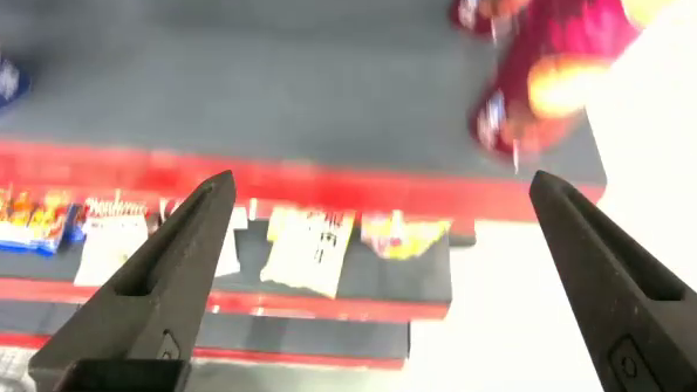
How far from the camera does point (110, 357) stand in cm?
6.6

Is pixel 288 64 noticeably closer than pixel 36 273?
Yes

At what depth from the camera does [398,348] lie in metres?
1.025

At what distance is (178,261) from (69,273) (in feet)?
2.338

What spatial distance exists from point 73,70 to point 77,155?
0.085 meters

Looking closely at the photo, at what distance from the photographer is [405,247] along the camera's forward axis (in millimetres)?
696

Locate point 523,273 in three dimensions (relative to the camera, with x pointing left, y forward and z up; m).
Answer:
(-0.582, 1.279, -0.260)

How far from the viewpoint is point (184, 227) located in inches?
3.92

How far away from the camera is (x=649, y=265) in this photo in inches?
3.34

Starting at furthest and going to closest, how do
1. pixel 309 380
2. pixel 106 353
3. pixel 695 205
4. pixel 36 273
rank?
pixel 695 205, pixel 309 380, pixel 36 273, pixel 106 353

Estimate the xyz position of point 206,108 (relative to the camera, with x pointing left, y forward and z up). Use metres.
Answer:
(0.114, 0.309, 0.071)

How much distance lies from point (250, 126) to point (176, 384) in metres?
0.260

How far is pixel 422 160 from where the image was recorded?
0.295 meters

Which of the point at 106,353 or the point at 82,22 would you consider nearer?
the point at 106,353

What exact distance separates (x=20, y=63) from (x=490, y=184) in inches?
15.76

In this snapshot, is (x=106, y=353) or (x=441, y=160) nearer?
(x=106, y=353)

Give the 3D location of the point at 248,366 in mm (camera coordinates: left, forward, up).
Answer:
(290, 1106, -496)

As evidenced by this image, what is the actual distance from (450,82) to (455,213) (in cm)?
12.0

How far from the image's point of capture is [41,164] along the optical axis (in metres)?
0.296

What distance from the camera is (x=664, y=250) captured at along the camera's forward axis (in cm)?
139.3

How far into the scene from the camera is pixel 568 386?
113.6 cm

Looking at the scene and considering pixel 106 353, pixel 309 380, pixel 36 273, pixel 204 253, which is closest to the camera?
pixel 106 353

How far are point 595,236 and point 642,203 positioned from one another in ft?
5.594
